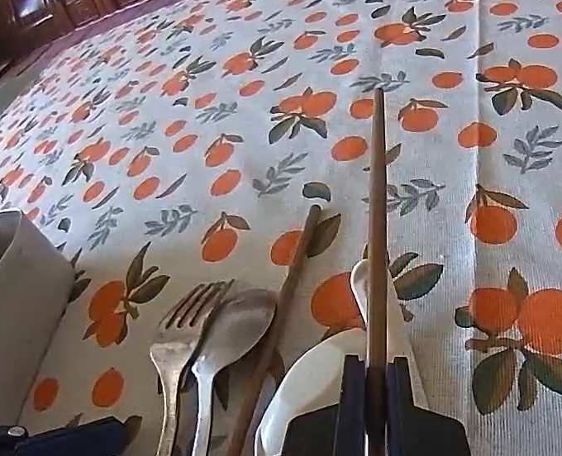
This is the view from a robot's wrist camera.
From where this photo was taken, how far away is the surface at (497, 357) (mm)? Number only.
162

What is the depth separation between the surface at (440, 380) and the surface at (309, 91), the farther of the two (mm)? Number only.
174

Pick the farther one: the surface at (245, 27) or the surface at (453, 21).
surface at (245, 27)

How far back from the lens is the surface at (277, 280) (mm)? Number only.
232

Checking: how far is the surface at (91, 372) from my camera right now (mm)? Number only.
242

